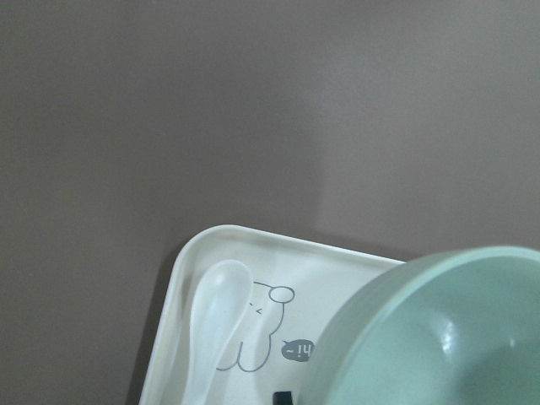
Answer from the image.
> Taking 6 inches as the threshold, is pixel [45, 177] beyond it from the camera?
Yes
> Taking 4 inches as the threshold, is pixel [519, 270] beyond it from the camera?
Yes
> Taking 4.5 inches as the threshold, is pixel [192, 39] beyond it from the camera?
Yes
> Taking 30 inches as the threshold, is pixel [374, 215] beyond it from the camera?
No
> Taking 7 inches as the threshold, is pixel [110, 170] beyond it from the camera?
Yes
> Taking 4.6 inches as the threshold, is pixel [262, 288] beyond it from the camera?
Yes
